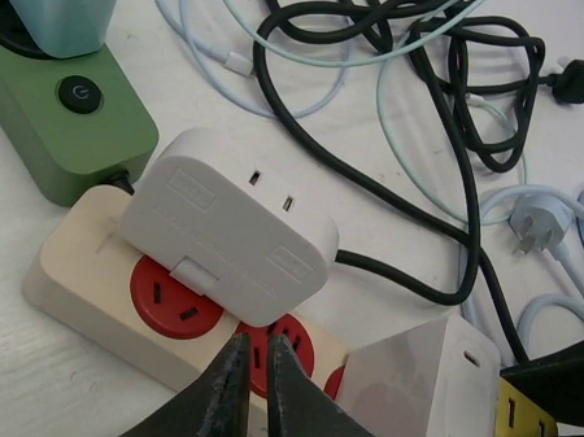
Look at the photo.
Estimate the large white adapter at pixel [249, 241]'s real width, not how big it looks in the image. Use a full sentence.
A grasp on the large white adapter at pixel [249, 241] requires a jaw opening of about 2.5 in.
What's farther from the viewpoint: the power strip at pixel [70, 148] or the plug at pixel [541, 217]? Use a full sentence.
Ranking the power strip at pixel [70, 148] and the plug at pixel [541, 217] by depth, the farther comes out as the plug.
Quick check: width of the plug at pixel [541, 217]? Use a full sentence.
To fit around the plug at pixel [541, 217], the fingers should spread 1.4 in.
